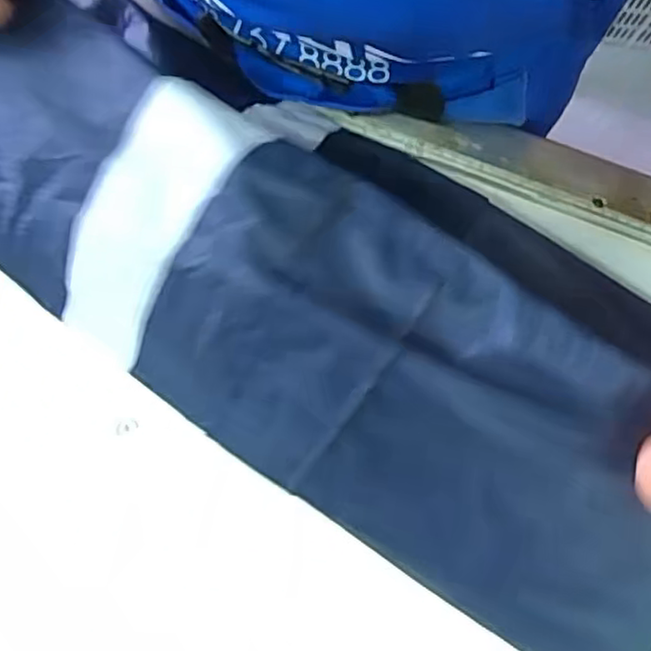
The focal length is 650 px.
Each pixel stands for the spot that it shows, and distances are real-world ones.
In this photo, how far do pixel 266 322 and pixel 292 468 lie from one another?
8.2 cm

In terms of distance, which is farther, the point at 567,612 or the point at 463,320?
the point at 567,612

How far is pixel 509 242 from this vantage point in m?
0.387

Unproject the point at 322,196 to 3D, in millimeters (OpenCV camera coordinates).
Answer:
(1, -60, 291)

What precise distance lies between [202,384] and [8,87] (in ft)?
0.565

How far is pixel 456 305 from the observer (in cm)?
28.3

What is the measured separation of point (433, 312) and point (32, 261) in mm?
221

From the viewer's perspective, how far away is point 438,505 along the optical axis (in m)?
0.313

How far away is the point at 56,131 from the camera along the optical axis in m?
0.316

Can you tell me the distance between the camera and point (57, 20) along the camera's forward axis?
308 mm

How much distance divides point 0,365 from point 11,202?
0.170m

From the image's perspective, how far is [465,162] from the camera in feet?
1.461

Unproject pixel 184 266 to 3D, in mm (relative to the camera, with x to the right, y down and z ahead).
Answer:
(-63, -30, 306)

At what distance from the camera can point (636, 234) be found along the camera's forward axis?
432 mm

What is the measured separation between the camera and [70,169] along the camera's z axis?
1.041 ft

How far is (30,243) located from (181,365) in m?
0.106

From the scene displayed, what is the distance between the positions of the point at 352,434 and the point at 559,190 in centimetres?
24.8

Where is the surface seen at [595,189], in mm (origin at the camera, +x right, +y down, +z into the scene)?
(195, -99, 439)

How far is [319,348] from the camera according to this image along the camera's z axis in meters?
0.287

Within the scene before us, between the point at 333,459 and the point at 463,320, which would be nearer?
the point at 463,320
